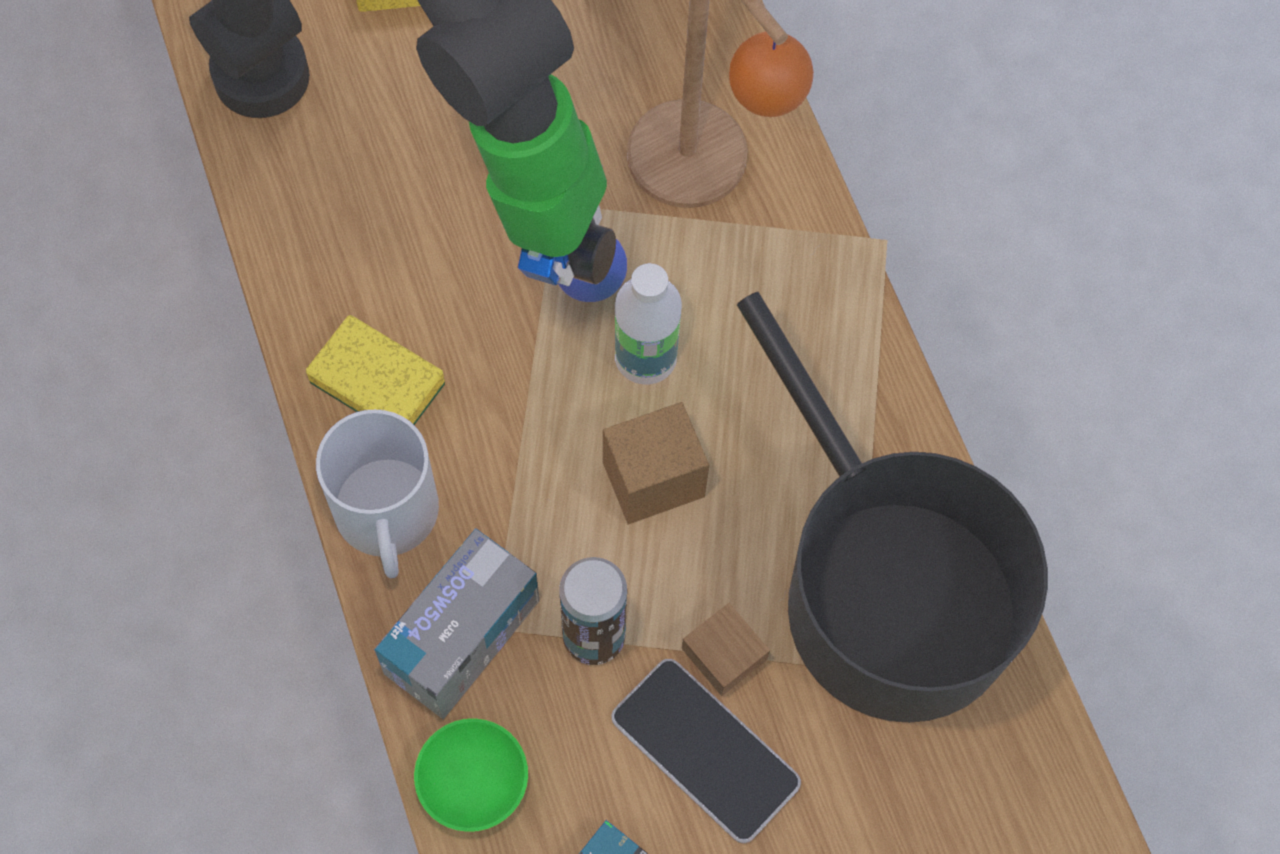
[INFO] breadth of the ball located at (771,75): 0.07m.
